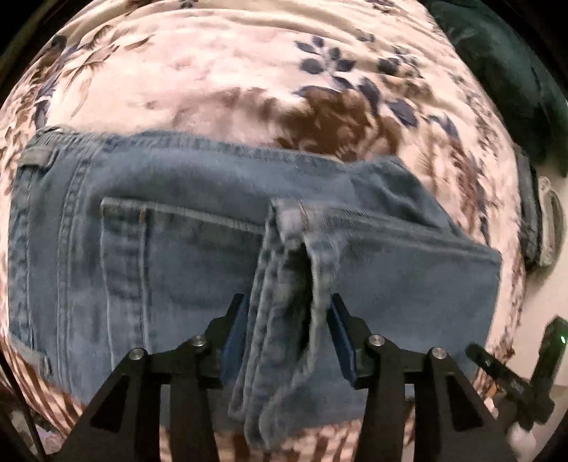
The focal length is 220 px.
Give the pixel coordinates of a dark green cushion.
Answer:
[515,71]

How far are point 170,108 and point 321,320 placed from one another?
165 millimetres

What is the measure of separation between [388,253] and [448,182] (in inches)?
5.94

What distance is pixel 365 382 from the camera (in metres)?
0.063

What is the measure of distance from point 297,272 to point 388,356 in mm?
59

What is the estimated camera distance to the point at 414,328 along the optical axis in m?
0.152

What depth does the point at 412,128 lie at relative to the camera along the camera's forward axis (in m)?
0.186

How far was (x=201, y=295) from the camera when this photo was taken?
0.120 m

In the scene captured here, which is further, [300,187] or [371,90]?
[371,90]

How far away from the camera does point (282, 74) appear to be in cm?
14.7

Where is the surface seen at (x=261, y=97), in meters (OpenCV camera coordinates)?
(-0.018, -0.106, 0.137)

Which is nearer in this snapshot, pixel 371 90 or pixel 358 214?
pixel 358 214

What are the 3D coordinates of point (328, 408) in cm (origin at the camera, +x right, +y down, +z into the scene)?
(3.5, 13.4, 13.6)

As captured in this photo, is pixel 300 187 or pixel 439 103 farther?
pixel 439 103

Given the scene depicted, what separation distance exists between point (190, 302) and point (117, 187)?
0.081 metres

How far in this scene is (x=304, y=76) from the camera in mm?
152

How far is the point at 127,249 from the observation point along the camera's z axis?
104 millimetres

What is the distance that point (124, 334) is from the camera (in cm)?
10.4

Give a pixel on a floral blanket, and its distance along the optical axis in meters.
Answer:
[248, 71], 0.137 meters
